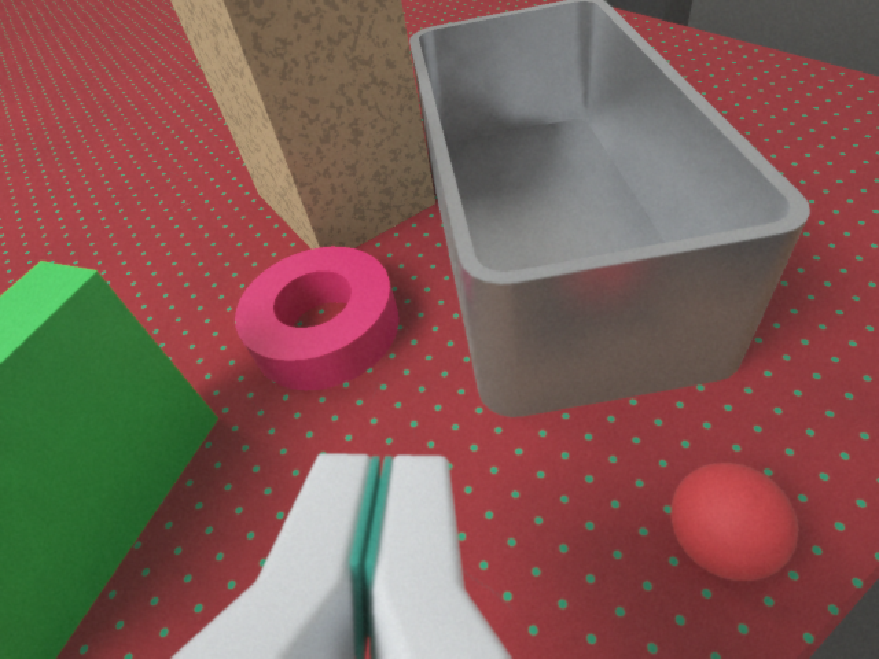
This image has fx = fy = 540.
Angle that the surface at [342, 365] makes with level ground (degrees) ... 90
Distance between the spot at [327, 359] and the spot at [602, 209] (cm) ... 14.5
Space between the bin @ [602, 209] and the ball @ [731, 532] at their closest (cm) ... 3.7
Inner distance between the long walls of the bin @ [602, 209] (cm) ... 8.7
